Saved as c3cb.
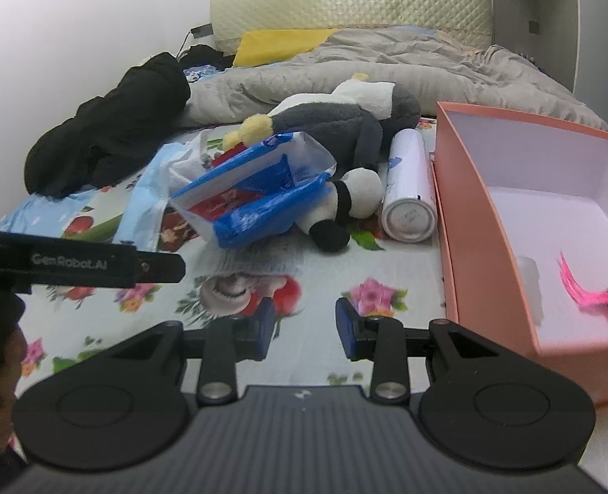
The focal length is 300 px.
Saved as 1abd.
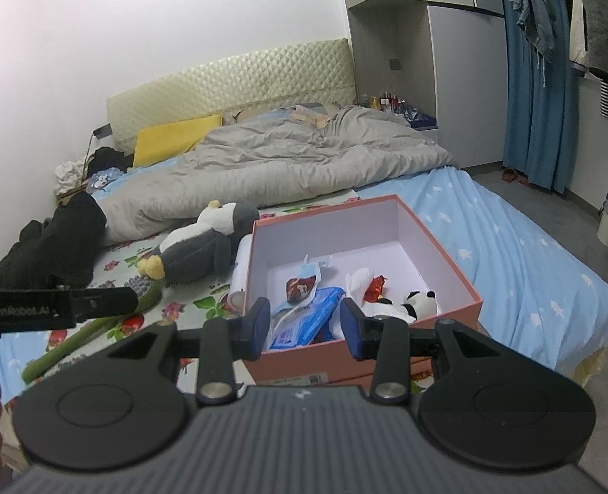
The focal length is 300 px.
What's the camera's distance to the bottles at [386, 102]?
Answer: 1.964 metres
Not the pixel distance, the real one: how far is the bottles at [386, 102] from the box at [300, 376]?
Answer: 2.115 metres
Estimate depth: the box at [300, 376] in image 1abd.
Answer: 0.355 metres
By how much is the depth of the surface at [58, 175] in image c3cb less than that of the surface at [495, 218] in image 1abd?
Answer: 0.127 metres
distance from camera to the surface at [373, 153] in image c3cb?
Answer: 0.388 metres
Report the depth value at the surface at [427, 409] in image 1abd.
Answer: 0.049 metres
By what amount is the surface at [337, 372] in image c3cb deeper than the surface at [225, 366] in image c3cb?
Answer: 0.143 metres
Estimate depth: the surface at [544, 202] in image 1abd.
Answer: 1.606 metres
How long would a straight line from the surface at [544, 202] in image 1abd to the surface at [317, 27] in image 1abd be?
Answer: 2.073 metres
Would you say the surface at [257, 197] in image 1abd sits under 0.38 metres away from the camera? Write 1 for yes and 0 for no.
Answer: 0
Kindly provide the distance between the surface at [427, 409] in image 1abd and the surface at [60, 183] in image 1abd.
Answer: 2.327 metres
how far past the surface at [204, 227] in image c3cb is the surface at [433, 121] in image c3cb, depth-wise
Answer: 0.231 metres
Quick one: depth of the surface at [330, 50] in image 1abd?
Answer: 1.760 metres
